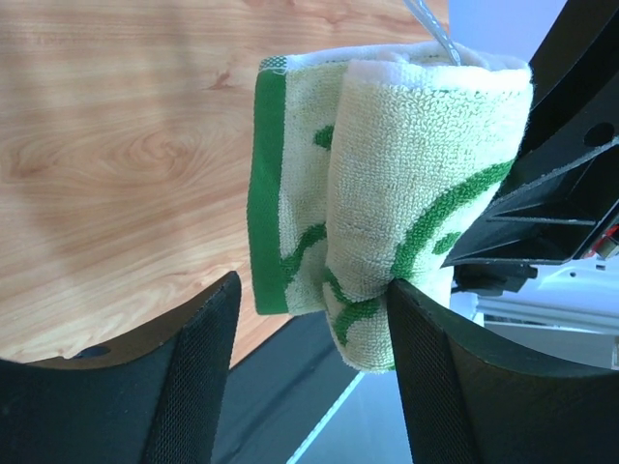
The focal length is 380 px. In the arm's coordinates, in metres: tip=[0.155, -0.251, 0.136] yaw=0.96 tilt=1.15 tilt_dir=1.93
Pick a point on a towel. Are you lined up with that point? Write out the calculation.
Towel: at (385, 144)
Going straight down, the gripper lands at: (313, 286)
Offset right in the picture ≈ -0.018 m (measured parallel to the ground, though from here the point appears right of the landing spot)
Offset up in the picture ≈ 0.047 m
Picture right, in the arm's axes = (cos(yaw), sin(yaw)) = (cos(0.96), sin(0.96)) = (0.574, 0.819)
Picture up, in the arm's axes = (-sin(yaw), cos(yaw)) = (-0.819, 0.574)
Move = offset right · picture right + offset up · picture up = -0.018 · (0.574, 0.819) + 0.047 · (-0.819, 0.574) = (-0.049, 0.012) m
Goal = tip + move = (0.155, -0.251) + (-0.049, 0.012) = (0.106, -0.239) m
Distance to move = √((-0.049)² + 0.012²) = 0.050 m
Lined up (within 0.02 m)? 0.050 ≥ 0.02, so no
